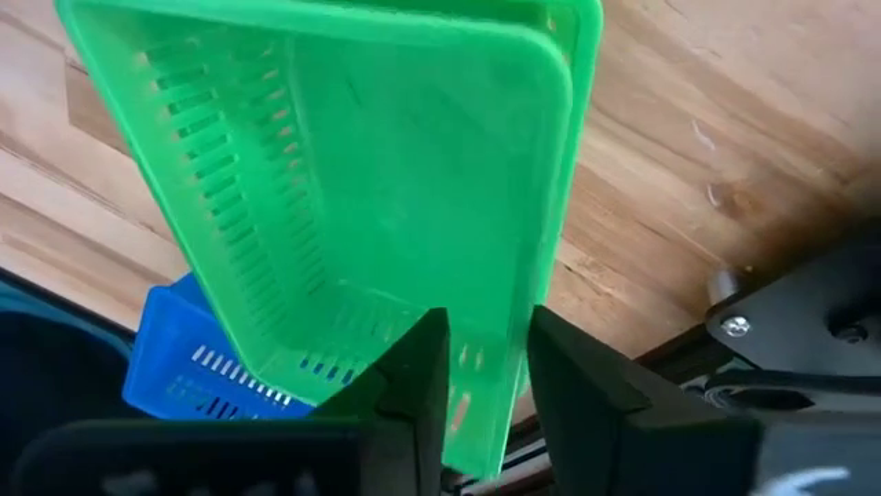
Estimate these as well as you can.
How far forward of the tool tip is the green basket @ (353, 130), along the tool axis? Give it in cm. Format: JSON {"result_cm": 7.1}
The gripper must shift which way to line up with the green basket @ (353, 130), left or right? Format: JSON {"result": "left"}
